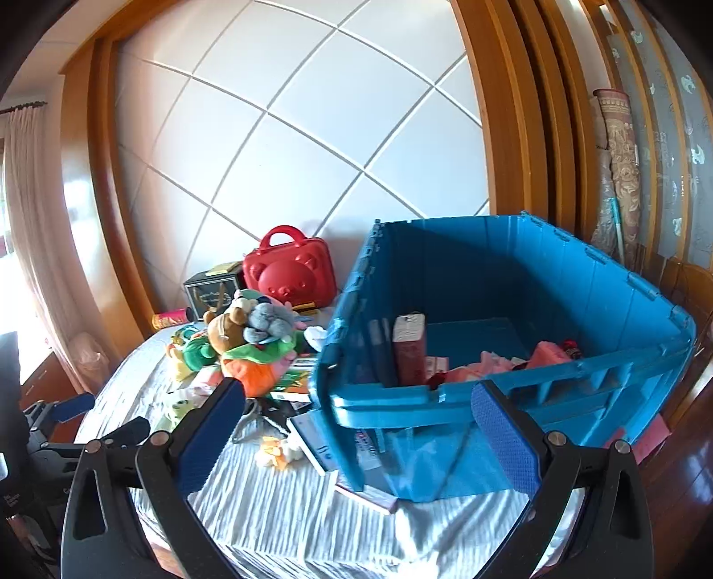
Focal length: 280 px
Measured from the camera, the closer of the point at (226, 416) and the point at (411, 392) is the point at (226, 416).
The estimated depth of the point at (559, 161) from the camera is 0.662 m.
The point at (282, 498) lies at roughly 0.360 m from the camera.
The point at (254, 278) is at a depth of 0.869 m.
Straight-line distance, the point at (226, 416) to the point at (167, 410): 0.657 m.
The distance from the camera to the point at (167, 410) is 0.532 m.
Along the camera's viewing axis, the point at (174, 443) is 0.062 m out.
